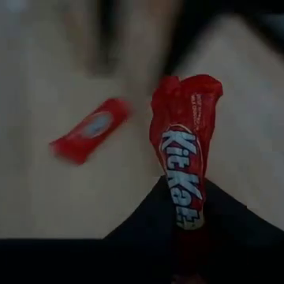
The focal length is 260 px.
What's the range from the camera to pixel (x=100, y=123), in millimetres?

274 millimetres

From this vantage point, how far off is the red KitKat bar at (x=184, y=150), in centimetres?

8.7 centimetres

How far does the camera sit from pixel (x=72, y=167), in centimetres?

24.8 centimetres

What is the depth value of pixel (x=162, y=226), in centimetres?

6.4 centimetres

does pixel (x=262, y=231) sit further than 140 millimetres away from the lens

no

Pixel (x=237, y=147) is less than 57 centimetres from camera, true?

yes

